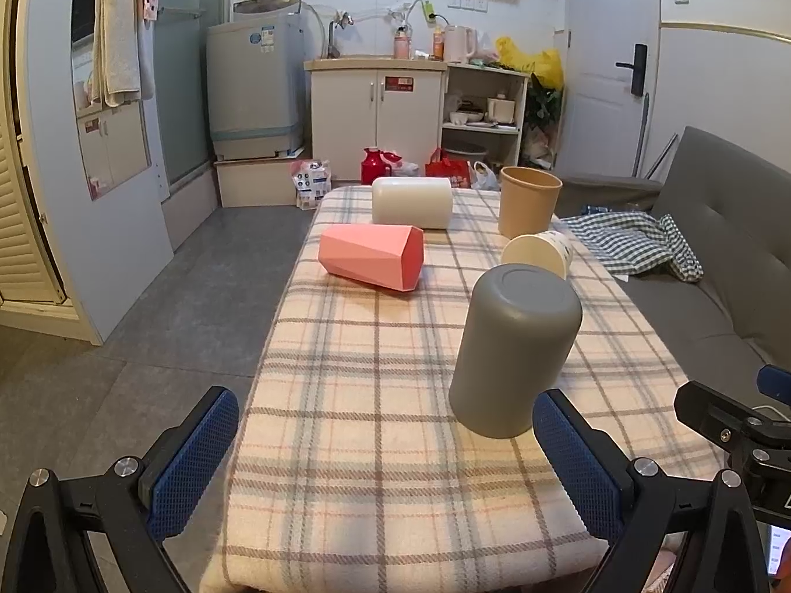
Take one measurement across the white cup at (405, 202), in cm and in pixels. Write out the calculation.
Actual size: about 10.3 cm
Opposite edges: (372, 201), (452, 204)
Size in the image = sqrt((452 - 372)^2 + (204 - 201)^2) = 80 px
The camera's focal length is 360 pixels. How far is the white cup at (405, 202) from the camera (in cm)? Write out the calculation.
Depth = focal length * actual size / size in the image = 360 * 10.3 / 80 = 46.4 cm
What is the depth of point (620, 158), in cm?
134.2
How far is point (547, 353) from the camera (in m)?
0.179
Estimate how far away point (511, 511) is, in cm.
17.2
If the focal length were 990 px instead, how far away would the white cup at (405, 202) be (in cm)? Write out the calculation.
Depth = focal length * actual size / size in the image = 990 * 10.3 / 80 = 127.5 cm
